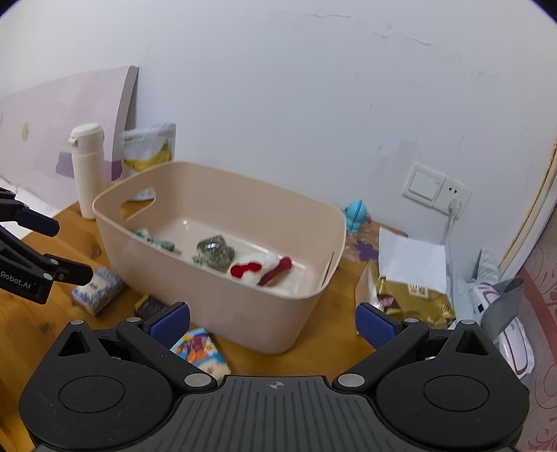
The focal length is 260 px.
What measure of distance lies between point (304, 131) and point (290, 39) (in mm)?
228

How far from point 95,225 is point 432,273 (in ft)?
1.92

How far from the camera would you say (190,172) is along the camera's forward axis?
0.40 m

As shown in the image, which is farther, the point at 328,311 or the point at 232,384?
the point at 328,311

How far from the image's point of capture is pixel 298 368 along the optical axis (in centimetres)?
27.6

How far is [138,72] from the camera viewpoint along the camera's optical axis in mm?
561

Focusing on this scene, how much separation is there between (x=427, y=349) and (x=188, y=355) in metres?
0.23

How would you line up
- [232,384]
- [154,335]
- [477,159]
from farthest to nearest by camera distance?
1. [477,159]
2. [154,335]
3. [232,384]

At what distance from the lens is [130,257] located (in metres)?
0.25

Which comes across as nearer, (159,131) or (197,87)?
(159,131)

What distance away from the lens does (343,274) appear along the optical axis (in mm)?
427

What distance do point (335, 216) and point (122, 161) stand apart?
0.42 meters

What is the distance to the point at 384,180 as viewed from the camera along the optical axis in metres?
0.56

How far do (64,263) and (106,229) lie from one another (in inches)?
4.24

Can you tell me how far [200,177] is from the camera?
405 millimetres

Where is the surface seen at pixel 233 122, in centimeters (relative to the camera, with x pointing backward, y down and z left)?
(-59.1, -30.3, 10.6)

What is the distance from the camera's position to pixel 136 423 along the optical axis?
3.8 cm

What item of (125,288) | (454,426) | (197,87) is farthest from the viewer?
(197,87)

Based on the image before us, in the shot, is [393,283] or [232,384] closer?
[232,384]

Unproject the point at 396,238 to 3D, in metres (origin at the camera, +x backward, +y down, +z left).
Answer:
(-0.360, -0.009, -0.179)

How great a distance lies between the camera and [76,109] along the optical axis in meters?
0.60

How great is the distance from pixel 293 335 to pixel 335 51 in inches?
21.72

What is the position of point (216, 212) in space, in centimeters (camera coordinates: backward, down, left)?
(-42.9, -5.4, 10.1)
